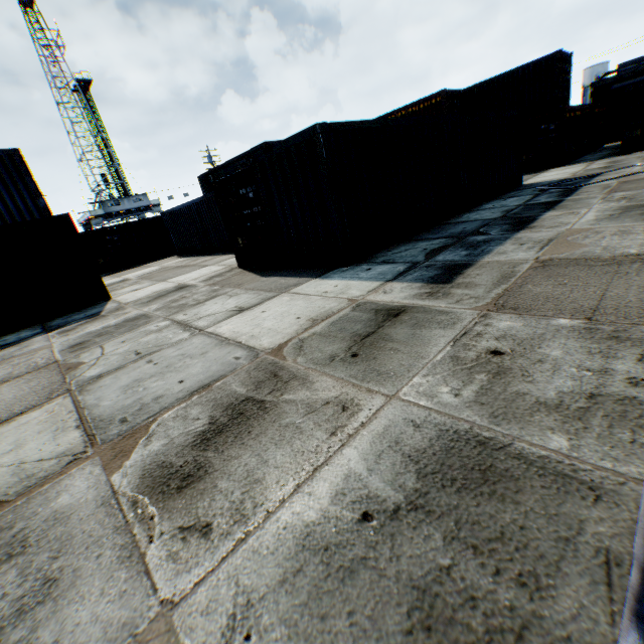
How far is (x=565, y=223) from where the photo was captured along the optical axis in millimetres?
6660

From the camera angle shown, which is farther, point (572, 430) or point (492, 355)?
point (492, 355)

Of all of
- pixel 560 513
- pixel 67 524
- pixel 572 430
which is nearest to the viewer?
pixel 560 513

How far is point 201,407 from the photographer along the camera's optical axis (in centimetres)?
332

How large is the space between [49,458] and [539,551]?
3965 millimetres

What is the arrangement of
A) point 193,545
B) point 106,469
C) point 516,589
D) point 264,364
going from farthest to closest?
point 264,364
point 106,469
point 193,545
point 516,589

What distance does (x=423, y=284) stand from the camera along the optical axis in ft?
17.2

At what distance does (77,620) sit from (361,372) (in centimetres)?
249

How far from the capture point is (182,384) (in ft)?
12.7

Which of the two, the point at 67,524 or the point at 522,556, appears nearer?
the point at 522,556

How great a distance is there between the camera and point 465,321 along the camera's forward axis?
371cm

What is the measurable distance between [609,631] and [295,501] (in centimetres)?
148

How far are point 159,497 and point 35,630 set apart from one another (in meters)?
0.79

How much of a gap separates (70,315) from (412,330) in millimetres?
11088

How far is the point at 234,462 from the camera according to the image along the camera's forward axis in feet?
8.08

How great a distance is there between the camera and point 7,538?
89.9 inches

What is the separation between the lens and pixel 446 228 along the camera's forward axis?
911 cm

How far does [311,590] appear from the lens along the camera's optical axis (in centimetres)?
155

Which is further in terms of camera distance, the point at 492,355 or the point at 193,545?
the point at 492,355

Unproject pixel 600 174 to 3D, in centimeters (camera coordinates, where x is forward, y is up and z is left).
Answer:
(1194, 547, -1031)

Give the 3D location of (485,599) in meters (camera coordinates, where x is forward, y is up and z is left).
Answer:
(1.36, -1.17, -0.69)

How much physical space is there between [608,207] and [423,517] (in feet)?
28.2

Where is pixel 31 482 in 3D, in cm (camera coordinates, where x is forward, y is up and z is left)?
(281, -140, 254)
